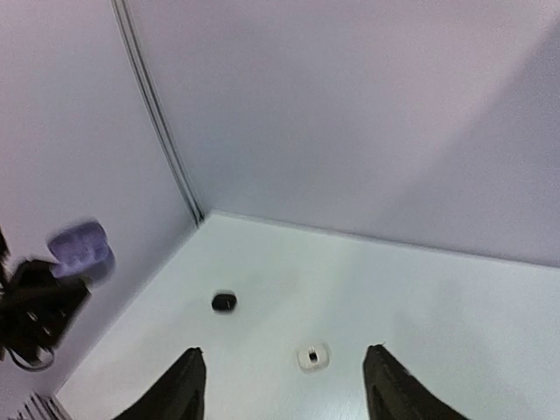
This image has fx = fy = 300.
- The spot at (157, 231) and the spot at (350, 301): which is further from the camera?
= spot at (157, 231)
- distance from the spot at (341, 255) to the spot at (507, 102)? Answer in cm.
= 48
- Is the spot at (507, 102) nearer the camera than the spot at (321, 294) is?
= yes
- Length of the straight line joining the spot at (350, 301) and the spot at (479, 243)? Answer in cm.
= 32
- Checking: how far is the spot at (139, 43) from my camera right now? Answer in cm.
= 63
